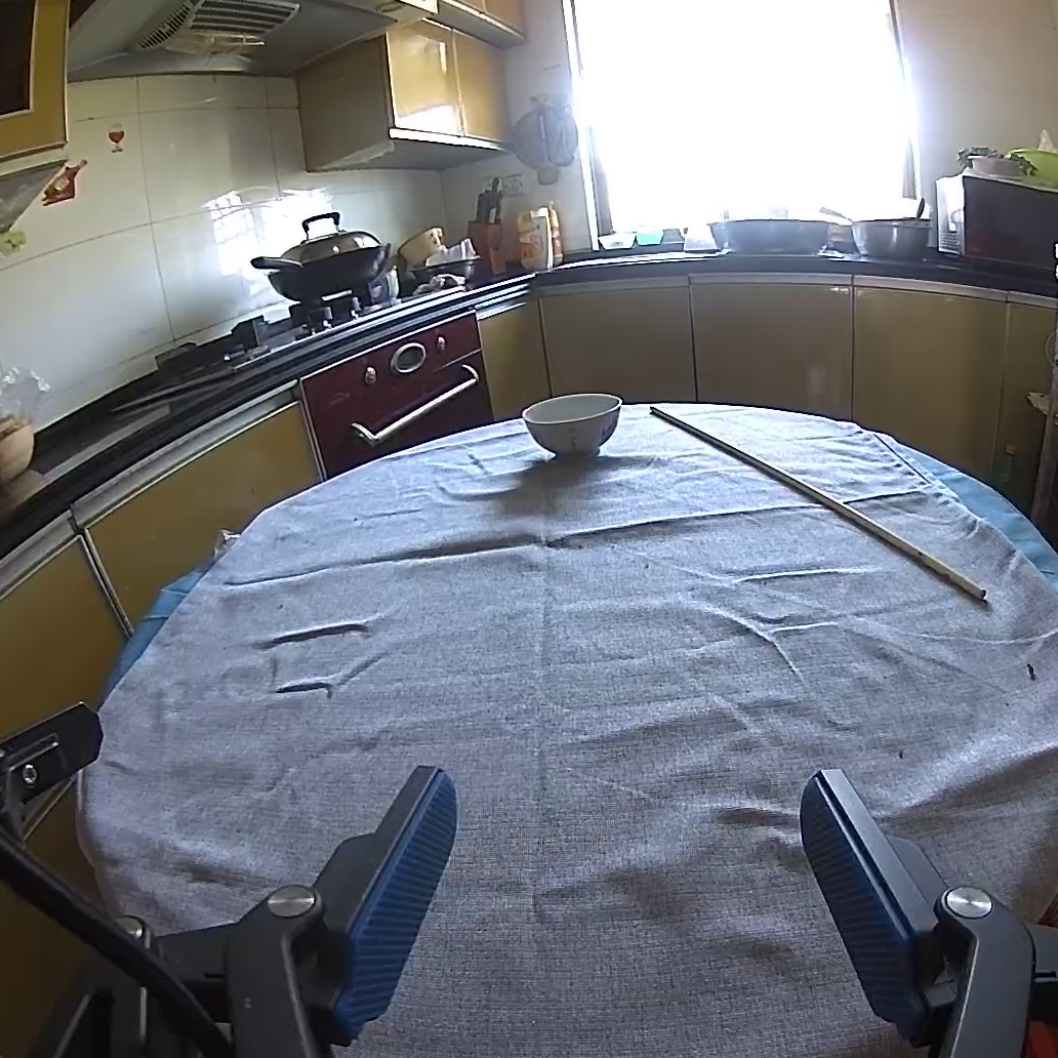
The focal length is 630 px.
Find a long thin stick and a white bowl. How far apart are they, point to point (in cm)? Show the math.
Long thin stick: pixel (968, 585), depth: about 42.4 cm
White bowl: pixel (569, 423), depth: about 66.9 cm
Difference in the image plane: about 36.7 cm
Depth difference = 66.9 - 42.4 = 24.5 cm
Total distance = sqrt(difference in the image plane^2 + depth difference^2) = sqrt(36.7^2 + 24.5^2) = 44.1 cm
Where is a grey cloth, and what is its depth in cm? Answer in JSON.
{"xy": [632, 646], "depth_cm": 41.5}
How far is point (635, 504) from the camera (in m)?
0.595
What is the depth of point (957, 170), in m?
1.492
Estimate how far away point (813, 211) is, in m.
1.601
